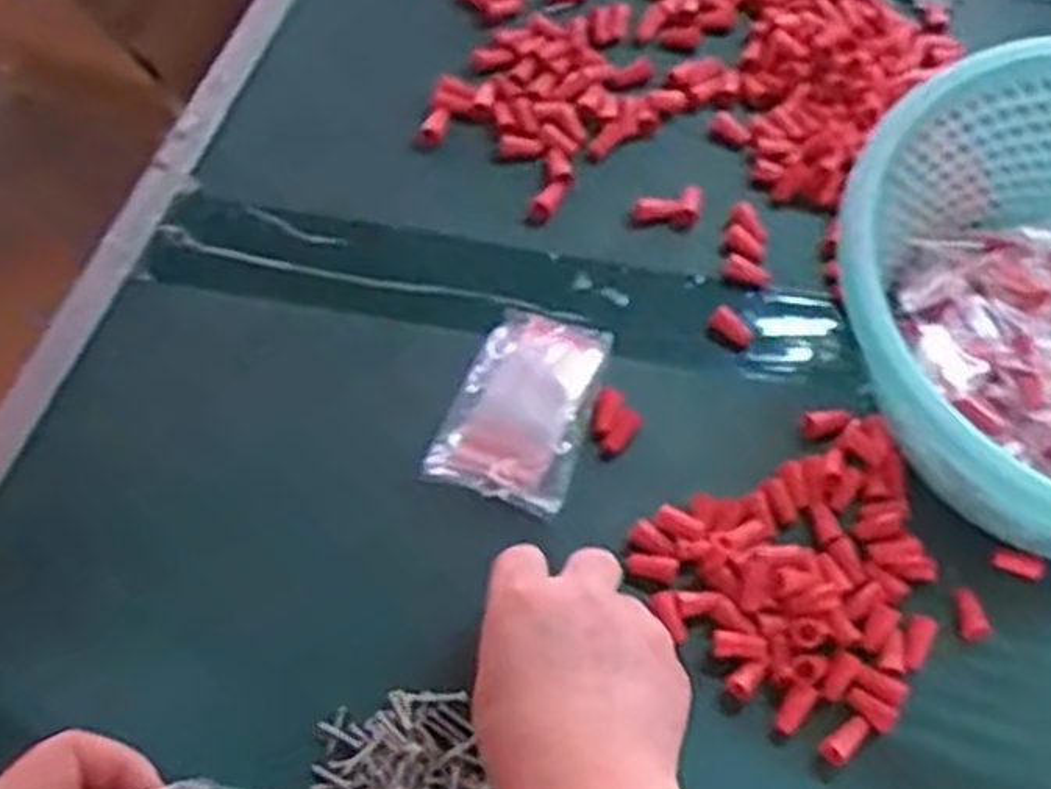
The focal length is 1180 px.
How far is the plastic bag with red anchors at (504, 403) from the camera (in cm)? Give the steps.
Endpoints: (547, 317), (488, 498)
Actual size ≈ 9.3 cm
Size in the image = √((547 − 488)² + (498 − 317)²) = 190 px
Distance = focal length × actual size / size in the image = 1180 × 9.3 / 190 = 57.8 cm
